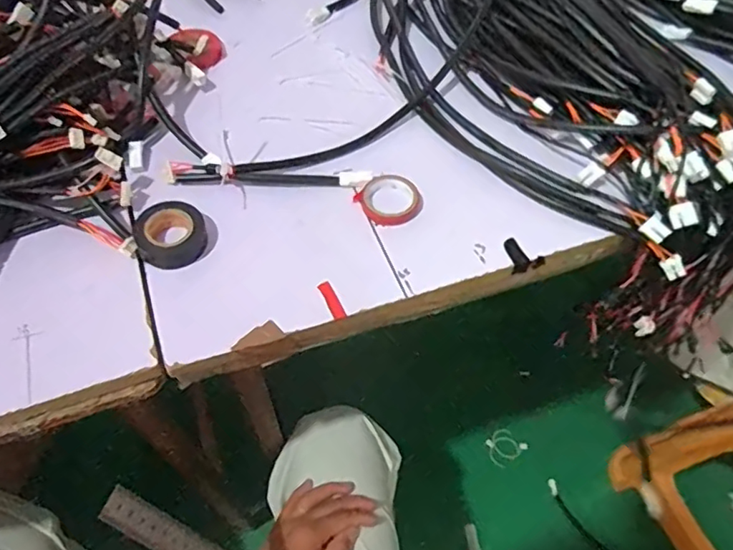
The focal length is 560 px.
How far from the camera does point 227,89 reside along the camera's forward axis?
0.55m

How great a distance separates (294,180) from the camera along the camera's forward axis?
48.1 centimetres

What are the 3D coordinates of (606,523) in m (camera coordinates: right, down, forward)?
(0.431, 0.448, 1.032)

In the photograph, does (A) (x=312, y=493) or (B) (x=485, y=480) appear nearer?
(A) (x=312, y=493)

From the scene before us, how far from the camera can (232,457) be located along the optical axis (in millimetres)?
734

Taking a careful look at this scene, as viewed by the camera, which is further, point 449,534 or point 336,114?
point 449,534

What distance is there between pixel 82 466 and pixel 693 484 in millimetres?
1107

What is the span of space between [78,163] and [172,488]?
1.507 feet

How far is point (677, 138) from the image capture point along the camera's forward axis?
0.47 metres

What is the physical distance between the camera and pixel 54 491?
0.65m

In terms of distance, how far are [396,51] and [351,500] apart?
45.9 centimetres

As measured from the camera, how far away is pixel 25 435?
37.6 cm

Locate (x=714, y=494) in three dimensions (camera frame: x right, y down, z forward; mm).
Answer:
(663, 420, 1111)

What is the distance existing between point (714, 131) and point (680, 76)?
63mm

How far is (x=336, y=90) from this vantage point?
54.5cm

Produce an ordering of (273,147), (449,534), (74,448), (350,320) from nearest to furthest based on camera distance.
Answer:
1. (350,320)
2. (273,147)
3. (74,448)
4. (449,534)

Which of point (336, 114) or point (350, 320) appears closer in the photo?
point (350, 320)

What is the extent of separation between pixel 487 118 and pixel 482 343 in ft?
2.19

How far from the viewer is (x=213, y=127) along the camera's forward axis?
510 millimetres

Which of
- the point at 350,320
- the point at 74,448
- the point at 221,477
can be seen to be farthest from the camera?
the point at 221,477

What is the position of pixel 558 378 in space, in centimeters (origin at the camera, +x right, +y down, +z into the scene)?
(37.8, 20.5, 113.2)

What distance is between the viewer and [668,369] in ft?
3.47

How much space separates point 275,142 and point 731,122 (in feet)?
1.24
